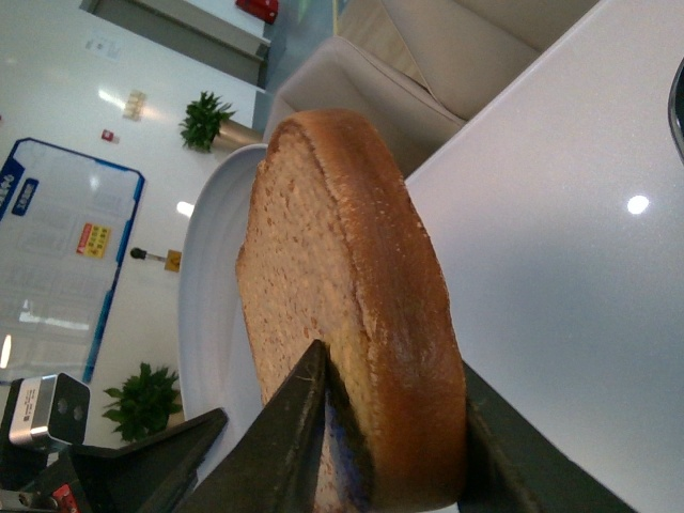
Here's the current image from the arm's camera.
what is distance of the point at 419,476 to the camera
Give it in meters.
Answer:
around 0.071 m
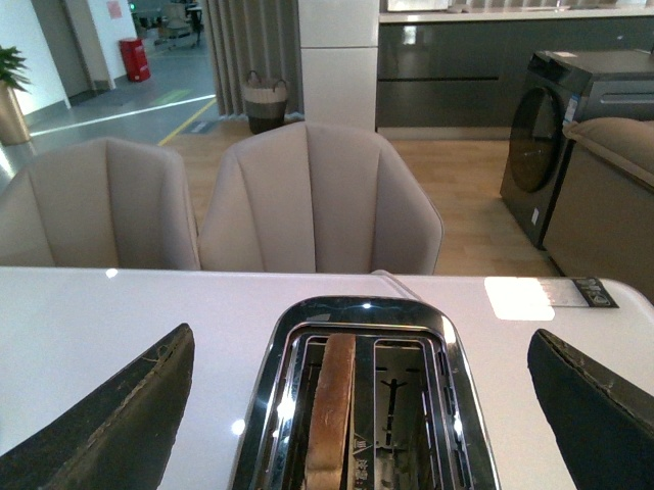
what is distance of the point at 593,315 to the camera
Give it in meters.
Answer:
around 0.613 m
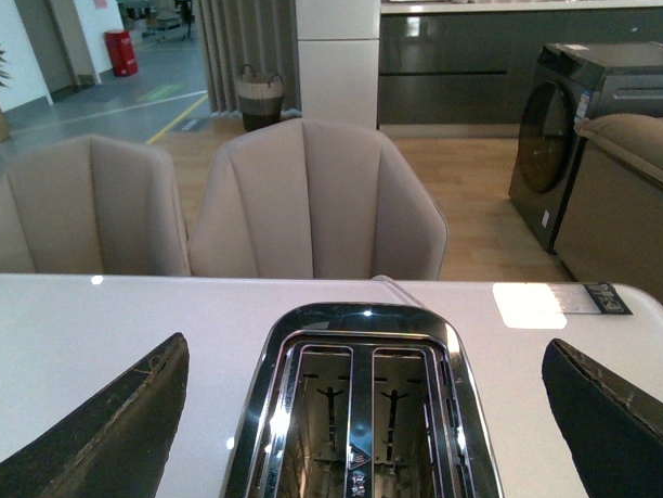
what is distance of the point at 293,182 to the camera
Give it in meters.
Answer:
around 0.871 m
